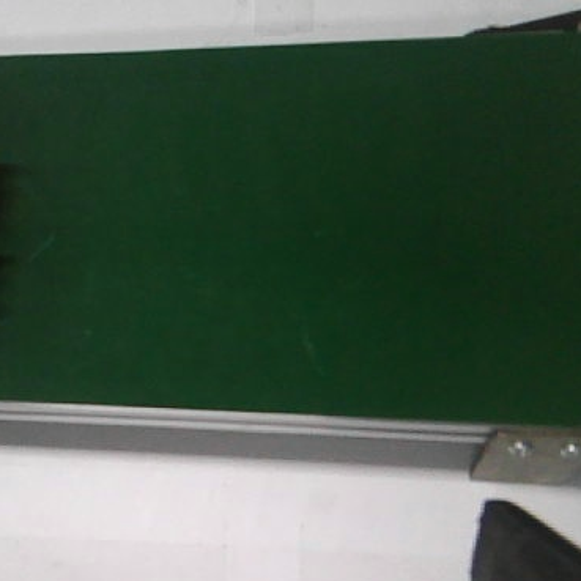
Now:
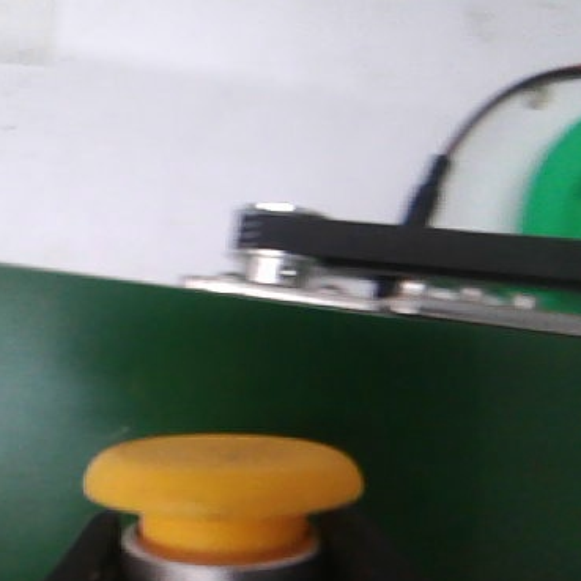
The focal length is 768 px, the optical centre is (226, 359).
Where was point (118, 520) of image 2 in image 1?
on the gripper
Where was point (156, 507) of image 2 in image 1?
moved
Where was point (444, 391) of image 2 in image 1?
out of view
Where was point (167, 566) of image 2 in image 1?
moved
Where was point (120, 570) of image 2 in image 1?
on the gripper
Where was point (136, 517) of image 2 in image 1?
on the gripper
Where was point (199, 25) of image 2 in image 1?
out of view
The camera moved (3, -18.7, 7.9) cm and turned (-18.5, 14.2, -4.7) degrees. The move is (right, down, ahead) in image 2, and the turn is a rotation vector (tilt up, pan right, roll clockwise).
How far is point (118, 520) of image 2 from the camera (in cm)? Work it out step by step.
Match in image 1: it moves with the camera, so can't triangulate
Estimated depth ≈ 10.9 cm
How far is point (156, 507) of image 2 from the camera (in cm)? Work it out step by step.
Match in image 1: it moved, so can't triangulate
Estimated depth ≈ 9.1 cm
